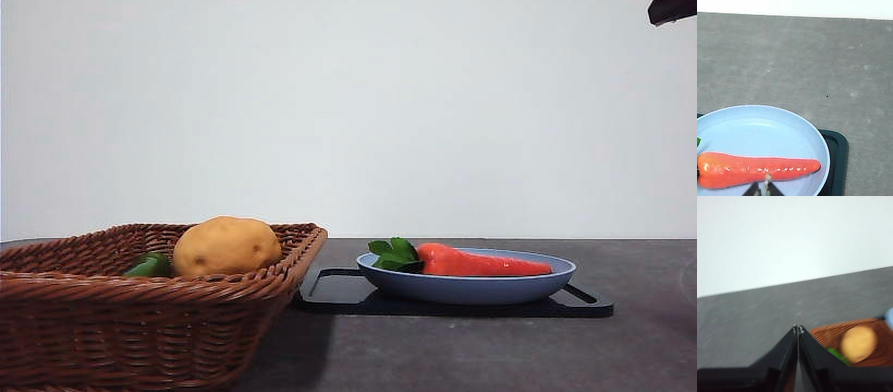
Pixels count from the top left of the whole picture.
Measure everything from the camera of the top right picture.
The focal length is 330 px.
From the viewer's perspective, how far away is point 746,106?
0.45m

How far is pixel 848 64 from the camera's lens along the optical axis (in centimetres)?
59.9

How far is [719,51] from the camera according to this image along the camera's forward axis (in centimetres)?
64.3

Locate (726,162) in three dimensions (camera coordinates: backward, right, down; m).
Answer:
(-0.349, -0.074, 0.069)

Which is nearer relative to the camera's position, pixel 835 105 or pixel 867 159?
pixel 867 159

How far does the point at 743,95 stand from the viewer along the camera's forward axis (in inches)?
20.77

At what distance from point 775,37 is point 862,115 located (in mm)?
283

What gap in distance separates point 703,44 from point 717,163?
1.264 ft

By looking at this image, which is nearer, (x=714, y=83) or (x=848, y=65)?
(x=714, y=83)

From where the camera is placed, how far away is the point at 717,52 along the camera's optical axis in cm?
64.1

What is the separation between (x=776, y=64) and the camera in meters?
0.60

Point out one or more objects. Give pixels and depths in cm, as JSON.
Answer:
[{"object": "red-orange carrot", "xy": [756, 167], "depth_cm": 35.6}, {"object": "light blue plate", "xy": [742, 129], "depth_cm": 43.8}]

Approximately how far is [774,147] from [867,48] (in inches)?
12.66

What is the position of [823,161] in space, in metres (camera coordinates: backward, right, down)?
(-0.377, 0.033, 0.072)

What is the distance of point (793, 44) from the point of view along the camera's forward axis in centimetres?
66.3

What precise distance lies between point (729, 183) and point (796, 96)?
0.21 metres

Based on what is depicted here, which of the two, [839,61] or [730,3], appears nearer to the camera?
[839,61]

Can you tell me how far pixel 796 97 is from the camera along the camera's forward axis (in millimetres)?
522
